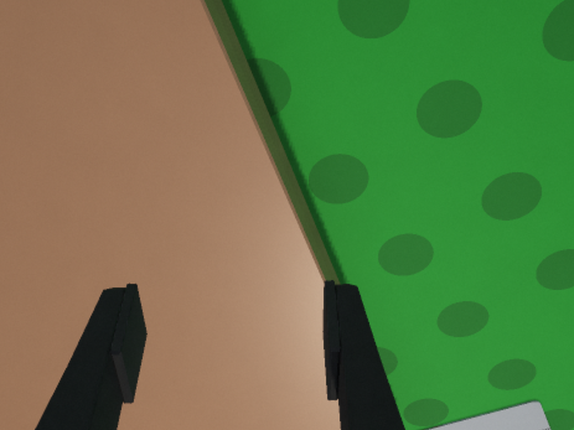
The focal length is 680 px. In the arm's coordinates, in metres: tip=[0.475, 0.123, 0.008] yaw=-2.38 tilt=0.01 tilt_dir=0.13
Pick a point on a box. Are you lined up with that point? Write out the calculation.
Box: pixel (73, 191)
Going straight down, the gripper lands at: (254, 62)
Offset right in the image ≈ -0.056 m
Offset up in the image ≈ -0.031 m
Image right, in the arm's axes = (cos(yaw), sin(yaw)) = (cos(-2.38), sin(-2.38)) = (-0.724, -0.690)
Image up, in the arm's axes = (-sin(yaw), cos(yaw)) = (0.690, -0.724)
Move = offset right × image right + offset up × image up = -0.056 × (-0.724, -0.690) + (-0.031) × (0.690, -0.724) = (0.019, 0.061) m
New position = tip + move = (0.475, 0.123) + (0.019, 0.061) = (0.494, 0.184) m
Distance to move = √(0.019² + 0.061²) = 0.064 m
Lined up (within 0.02 m)? 0.064 ≥ 0.02, so no
